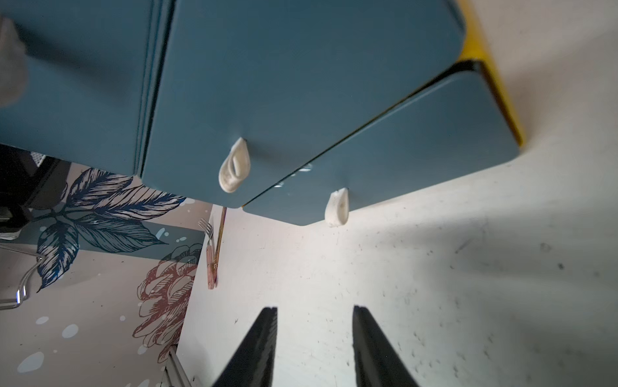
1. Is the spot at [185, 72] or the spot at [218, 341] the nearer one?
spot at [185, 72]
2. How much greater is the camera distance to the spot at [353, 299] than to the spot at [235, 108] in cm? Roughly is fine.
8
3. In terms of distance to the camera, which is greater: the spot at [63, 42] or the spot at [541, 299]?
spot at [541, 299]
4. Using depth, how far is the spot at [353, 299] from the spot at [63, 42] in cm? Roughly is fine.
19
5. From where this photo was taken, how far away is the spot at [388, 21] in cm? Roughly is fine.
6
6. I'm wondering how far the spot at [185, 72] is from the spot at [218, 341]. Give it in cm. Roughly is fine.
38
